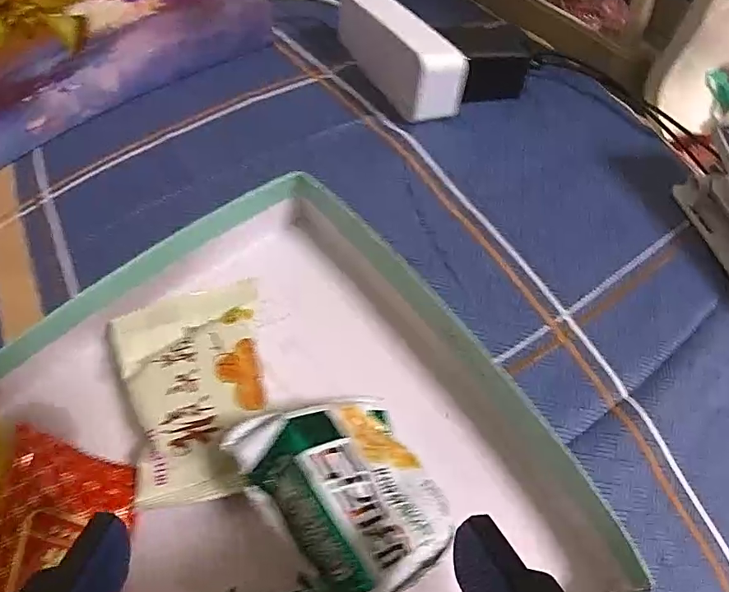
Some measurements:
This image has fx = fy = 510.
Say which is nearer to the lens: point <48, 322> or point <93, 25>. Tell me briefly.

Looks like point <48, 322>.

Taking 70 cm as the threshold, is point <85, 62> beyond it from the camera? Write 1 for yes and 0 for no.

0

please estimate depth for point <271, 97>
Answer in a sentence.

Point <271, 97> sits about 31.1 cm away.

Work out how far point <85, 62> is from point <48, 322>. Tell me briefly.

Somewhere around 20.4 cm.

